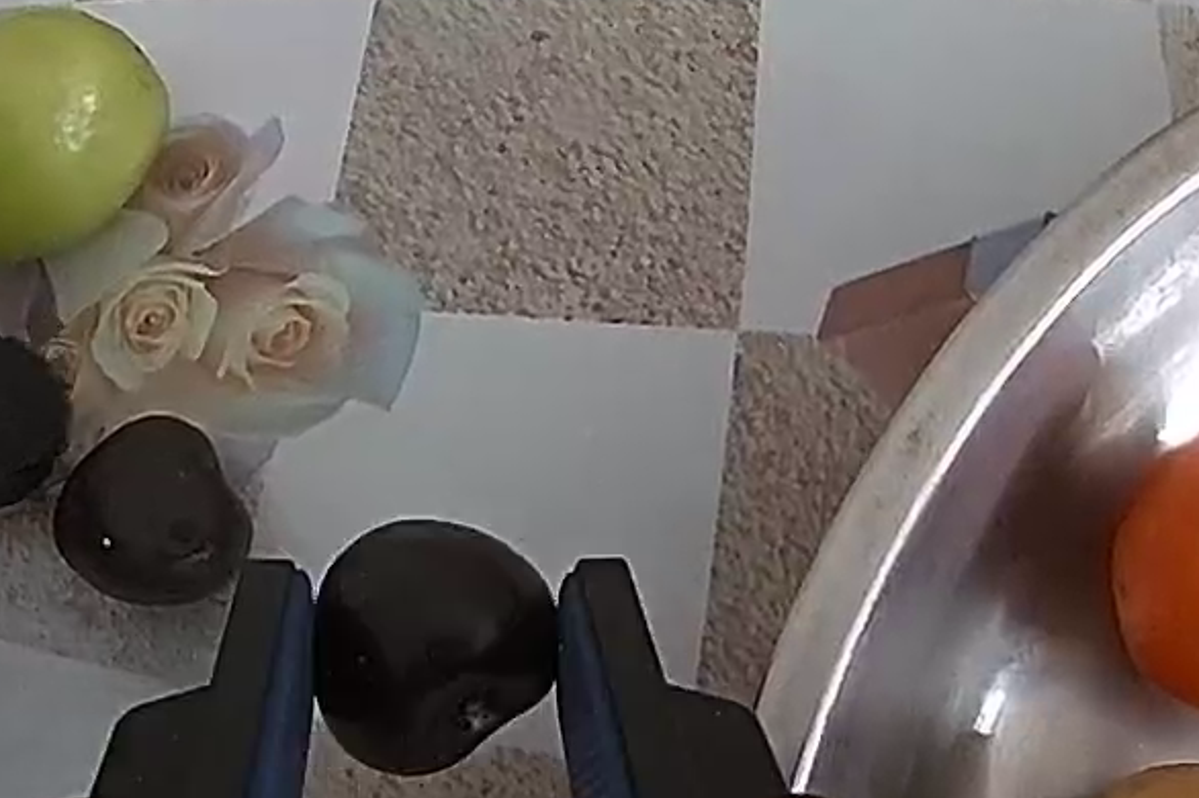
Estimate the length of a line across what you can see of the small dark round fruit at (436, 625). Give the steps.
Real span ≈ 2.5 cm
Edges: (436, 522), (436, 770)
Span in the image = 770 - 522 = 248 px
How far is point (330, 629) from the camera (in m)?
0.119
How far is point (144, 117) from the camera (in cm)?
20.1
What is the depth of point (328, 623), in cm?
11.9
